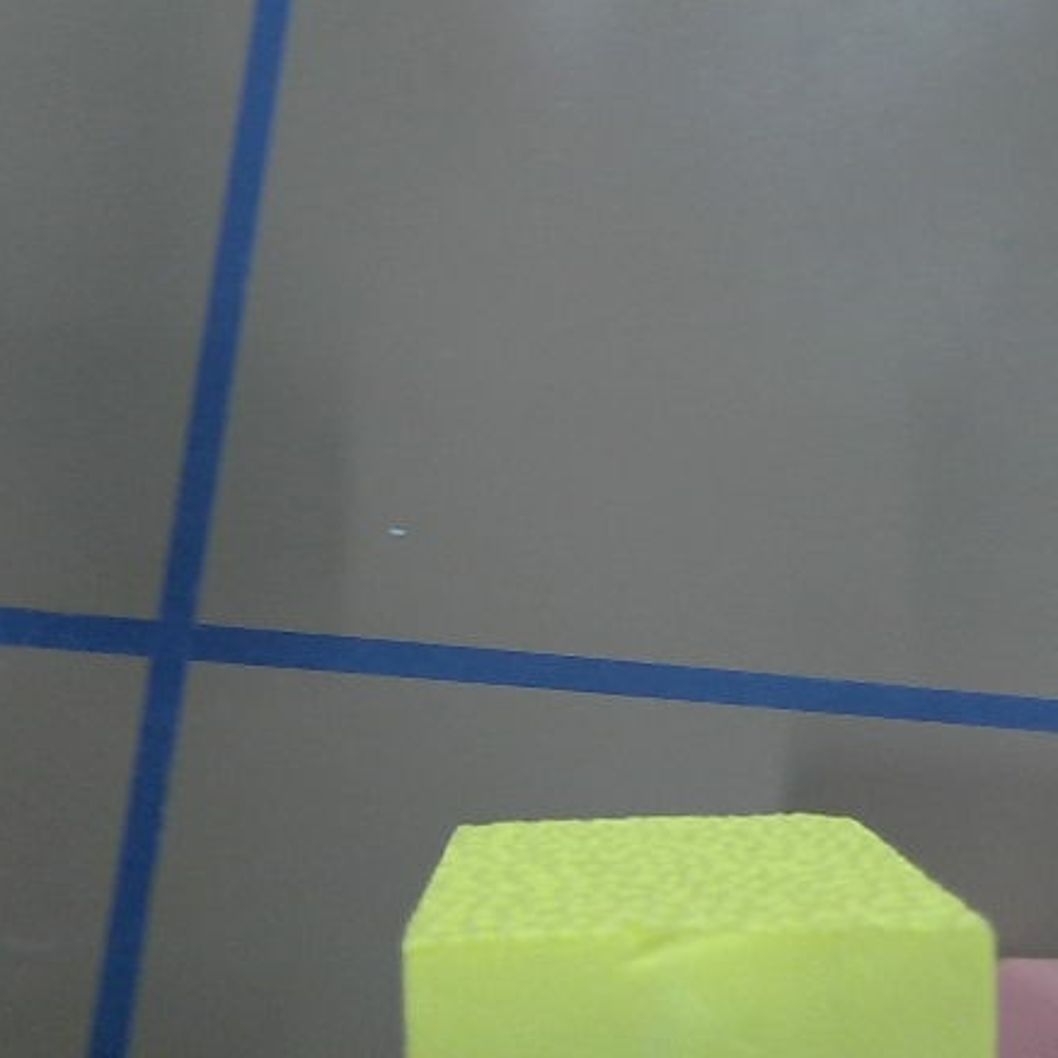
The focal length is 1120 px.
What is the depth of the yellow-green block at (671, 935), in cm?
10.4
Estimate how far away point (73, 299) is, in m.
0.313
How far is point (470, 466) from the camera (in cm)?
32.7
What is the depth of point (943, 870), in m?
0.338
